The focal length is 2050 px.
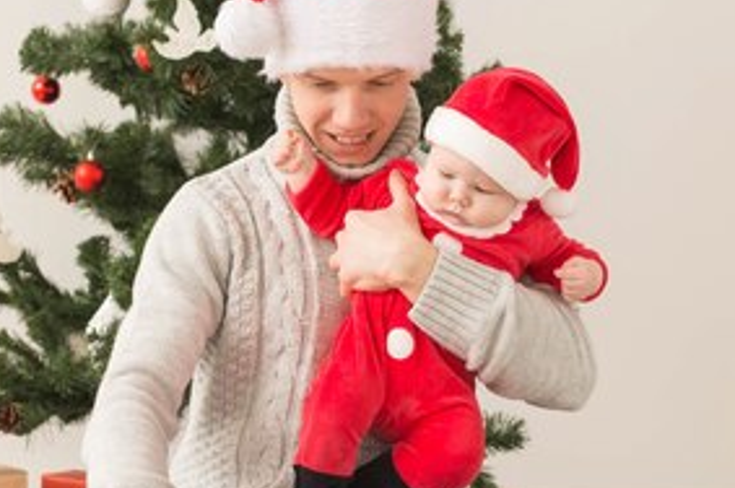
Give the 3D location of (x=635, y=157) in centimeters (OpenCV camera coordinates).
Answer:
(43, -14, 338)

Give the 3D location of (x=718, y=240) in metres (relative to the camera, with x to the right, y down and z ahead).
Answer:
(0.58, -0.01, 3.43)

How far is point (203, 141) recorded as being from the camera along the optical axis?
2.94 m

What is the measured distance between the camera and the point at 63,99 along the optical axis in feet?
10.1

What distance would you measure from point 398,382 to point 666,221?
1671mm

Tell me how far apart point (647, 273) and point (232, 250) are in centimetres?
164

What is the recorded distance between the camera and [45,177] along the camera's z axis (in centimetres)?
272

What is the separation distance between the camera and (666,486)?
3.43 metres

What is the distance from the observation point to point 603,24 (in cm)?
336

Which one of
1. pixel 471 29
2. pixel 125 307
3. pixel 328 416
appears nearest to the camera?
pixel 328 416

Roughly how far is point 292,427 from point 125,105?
99 cm

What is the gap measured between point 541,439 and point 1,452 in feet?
2.88

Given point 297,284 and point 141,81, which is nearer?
point 297,284

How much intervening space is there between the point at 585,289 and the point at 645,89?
1.57 m

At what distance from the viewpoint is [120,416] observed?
171 centimetres

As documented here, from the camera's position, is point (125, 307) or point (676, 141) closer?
point (125, 307)

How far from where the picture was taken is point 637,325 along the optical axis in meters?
3.40

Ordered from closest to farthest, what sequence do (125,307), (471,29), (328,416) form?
(328,416), (125,307), (471,29)

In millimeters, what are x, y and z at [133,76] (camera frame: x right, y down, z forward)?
(-305, -219, 2676)

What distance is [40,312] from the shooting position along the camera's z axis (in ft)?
9.12

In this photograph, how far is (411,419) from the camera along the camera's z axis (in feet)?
5.94

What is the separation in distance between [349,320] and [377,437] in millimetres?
118

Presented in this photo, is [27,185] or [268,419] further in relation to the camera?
[27,185]
